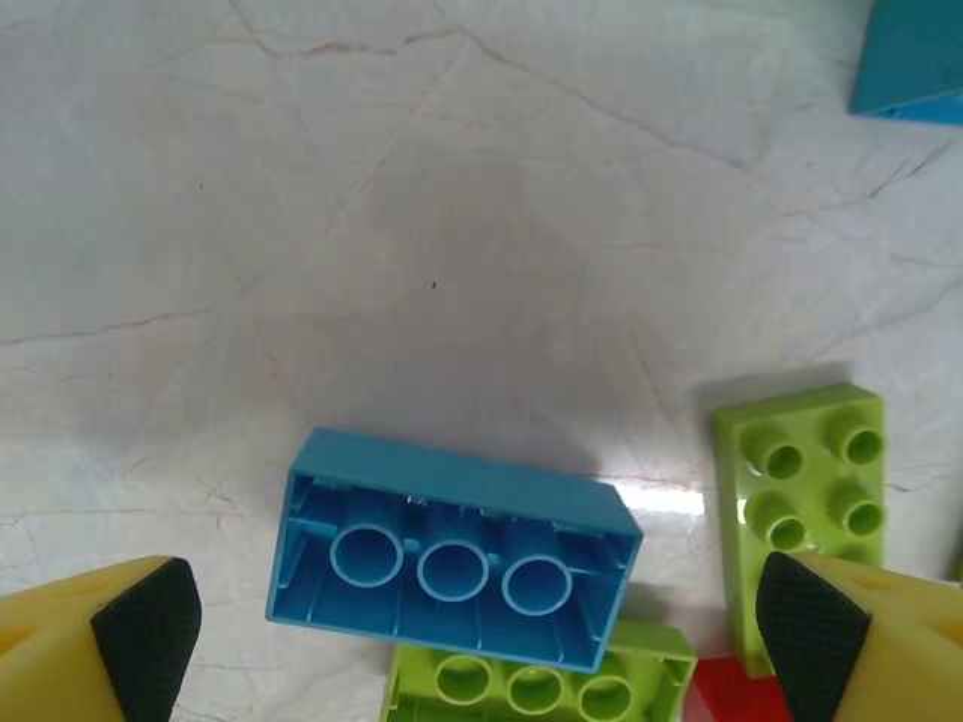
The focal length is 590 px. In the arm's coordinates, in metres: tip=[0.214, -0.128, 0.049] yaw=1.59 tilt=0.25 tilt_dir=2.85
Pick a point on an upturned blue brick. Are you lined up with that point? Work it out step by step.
Upturned blue brick: at (452, 549)
Where the gripper would land: (470, 537)
Error right in the picture ≈ -0.003 m
Error up in the picture ≈ -0.006 m
Picture right, in the arm's axes = (cos(yaw), sin(yaw)) = (cos(1.59), sin(1.59)) = (-0.019, 1.000)
Picture up, in the arm's axes = (-sin(yaw), cos(yaw)) = (-1.000, -0.019)
Move = error right · picture right + error up · picture up = -0.003 · (-0.019, 1.000) + (-0.006) · (-1.000, -0.019) = (0.006, -0.003) m
Target = tip + move = (0.214, -0.128) + (0.006, -0.003) = (0.220, -0.131) m
Distance to move = √(0.006² + (-0.003)²) = 0.007 m
Lined up (within 0.02 m)? 0.007 < 0.02, so yes
